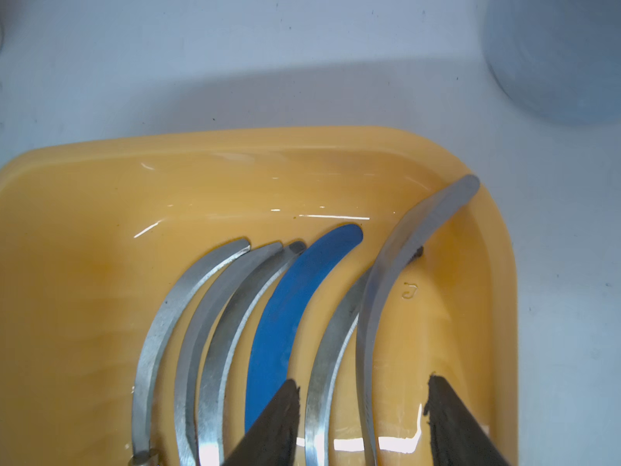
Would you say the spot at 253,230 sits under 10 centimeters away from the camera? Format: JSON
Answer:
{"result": false}
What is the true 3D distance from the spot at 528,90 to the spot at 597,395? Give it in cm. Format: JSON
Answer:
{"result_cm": 16.0}
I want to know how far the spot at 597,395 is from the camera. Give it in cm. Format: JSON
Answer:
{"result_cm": 12.2}
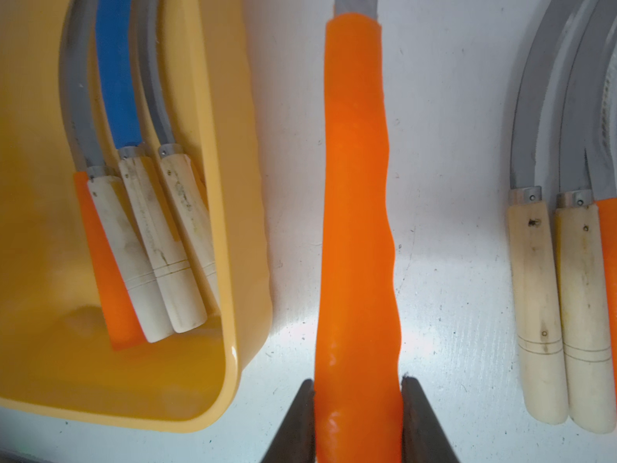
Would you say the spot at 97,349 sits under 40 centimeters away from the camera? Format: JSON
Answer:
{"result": true}
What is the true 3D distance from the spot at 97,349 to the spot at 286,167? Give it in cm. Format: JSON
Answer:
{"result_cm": 21.5}
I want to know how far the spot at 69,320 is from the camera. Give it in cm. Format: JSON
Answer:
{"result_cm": 26.1}
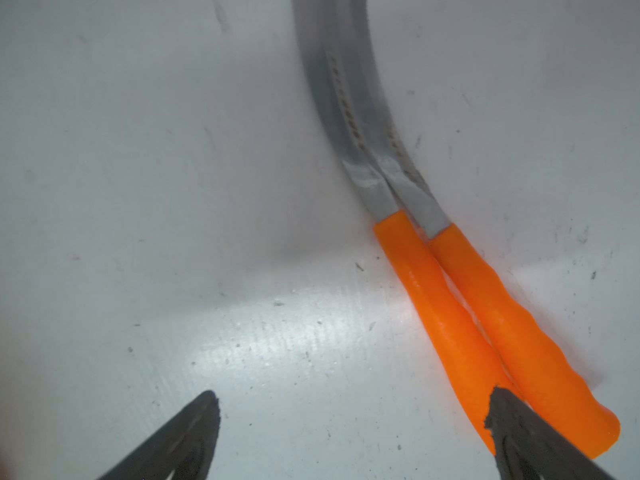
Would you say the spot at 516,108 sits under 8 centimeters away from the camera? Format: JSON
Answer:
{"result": false}
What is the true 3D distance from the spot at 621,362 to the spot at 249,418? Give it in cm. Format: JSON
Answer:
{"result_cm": 20.7}
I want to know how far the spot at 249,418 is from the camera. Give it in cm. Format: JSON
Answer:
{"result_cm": 13.6}
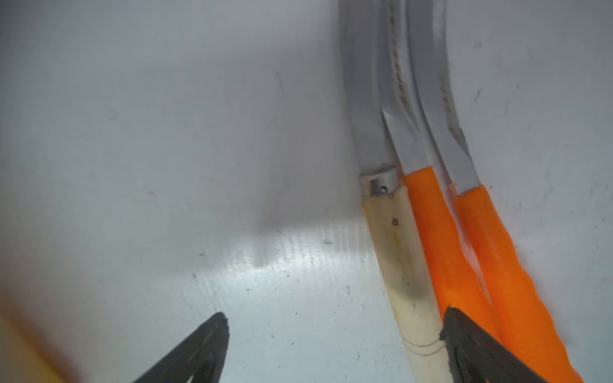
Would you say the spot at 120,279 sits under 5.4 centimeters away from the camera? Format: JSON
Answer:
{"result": false}
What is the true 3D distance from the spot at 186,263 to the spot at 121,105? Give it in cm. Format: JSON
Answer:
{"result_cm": 7.1}
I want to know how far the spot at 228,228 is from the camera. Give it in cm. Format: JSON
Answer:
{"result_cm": 10.4}
